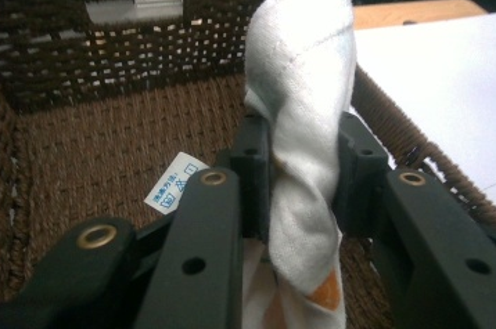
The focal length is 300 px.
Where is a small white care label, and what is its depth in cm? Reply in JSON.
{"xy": [164, 195], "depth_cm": 25.2}
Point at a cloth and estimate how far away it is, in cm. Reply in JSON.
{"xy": [301, 42], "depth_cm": 8.9}
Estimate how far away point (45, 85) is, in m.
0.28
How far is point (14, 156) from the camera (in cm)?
24.7
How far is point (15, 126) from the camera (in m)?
0.27
